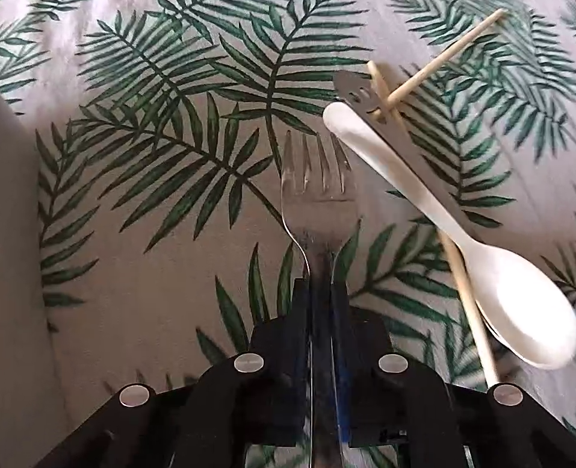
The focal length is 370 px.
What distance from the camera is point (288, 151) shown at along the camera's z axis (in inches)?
6.03

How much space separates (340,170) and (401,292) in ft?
0.18

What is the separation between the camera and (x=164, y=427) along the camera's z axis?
0.236 ft

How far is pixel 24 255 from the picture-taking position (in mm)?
123

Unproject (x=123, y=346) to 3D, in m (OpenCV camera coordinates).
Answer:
(-0.064, 0.044, 0.130)

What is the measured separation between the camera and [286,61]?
0.604 ft

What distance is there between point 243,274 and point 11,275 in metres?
0.09

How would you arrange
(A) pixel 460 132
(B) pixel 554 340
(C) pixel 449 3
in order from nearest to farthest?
(B) pixel 554 340, (A) pixel 460 132, (C) pixel 449 3

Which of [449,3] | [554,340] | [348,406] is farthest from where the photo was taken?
[449,3]

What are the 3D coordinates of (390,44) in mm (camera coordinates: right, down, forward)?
(61, -114, 196)

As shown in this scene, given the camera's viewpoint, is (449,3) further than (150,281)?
Yes

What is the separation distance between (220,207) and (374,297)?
0.238ft

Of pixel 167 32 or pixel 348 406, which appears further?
pixel 167 32

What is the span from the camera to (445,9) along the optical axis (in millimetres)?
218

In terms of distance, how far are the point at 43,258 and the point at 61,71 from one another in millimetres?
112

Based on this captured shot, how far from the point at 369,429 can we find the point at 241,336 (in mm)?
74

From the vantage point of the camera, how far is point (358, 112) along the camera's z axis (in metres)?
0.16

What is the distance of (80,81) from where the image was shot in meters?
0.17

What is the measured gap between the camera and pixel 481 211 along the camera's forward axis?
16.1 centimetres

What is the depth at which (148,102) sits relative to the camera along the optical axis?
0.552ft

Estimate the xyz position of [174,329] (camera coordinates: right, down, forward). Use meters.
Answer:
(-0.044, 0.037, 0.134)

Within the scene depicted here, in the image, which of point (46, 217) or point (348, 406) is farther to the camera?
point (46, 217)

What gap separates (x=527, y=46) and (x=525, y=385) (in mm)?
246
